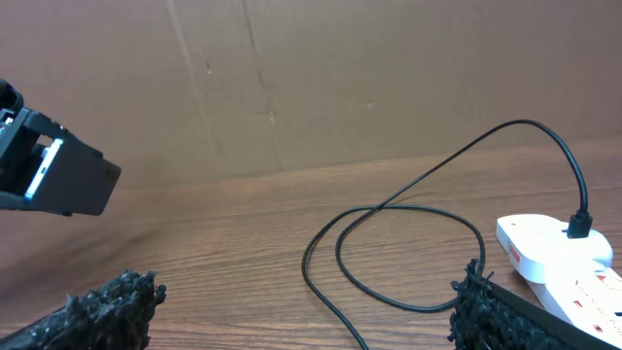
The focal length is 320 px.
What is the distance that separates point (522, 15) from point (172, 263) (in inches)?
25.66

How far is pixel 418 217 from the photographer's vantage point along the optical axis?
17.06 inches

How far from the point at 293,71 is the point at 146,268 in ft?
1.328

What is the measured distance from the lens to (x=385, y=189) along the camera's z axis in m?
0.519

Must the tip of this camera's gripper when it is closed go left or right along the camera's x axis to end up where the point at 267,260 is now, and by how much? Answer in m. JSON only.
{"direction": "left", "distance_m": 0.052}

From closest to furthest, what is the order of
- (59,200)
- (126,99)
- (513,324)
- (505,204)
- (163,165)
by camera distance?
1. (513,324)
2. (59,200)
3. (505,204)
4. (126,99)
5. (163,165)

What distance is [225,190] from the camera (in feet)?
2.071

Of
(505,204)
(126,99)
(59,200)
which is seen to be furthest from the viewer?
(126,99)

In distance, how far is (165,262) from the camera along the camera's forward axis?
0.447 metres

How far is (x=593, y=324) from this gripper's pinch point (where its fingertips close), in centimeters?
26.4

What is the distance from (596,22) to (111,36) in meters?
0.835

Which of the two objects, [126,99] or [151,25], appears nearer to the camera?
[151,25]

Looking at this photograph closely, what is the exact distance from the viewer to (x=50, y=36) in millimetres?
621

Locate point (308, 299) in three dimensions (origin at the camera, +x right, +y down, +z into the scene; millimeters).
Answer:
(0, 135, 337)

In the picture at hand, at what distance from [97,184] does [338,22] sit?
0.444m

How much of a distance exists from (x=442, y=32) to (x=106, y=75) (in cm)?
64.6

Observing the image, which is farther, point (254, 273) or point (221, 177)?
point (221, 177)

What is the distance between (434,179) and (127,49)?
0.619 metres

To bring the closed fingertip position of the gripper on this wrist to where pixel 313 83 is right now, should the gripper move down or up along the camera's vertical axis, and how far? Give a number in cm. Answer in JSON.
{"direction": "up", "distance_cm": 20.3}

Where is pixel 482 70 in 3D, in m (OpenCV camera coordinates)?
(0.298, -0.176, 0.535)

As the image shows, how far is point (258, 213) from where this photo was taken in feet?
1.714

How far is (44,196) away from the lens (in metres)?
0.326

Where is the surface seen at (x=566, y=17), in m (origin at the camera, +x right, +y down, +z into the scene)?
(0.402, -0.244, 0.487)

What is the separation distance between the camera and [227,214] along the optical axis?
53.8 cm

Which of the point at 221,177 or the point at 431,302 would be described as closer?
the point at 431,302

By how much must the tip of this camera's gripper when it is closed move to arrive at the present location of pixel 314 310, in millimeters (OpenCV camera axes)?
(7, 106, 229)

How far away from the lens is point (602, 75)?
514mm
